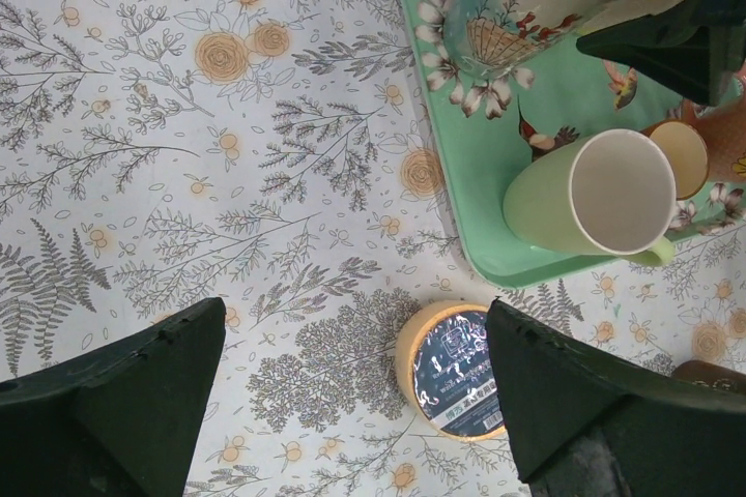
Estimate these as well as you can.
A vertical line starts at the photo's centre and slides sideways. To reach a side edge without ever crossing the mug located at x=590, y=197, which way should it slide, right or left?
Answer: left
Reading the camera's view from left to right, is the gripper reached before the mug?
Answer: yes
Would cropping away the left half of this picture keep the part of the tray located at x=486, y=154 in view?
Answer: yes
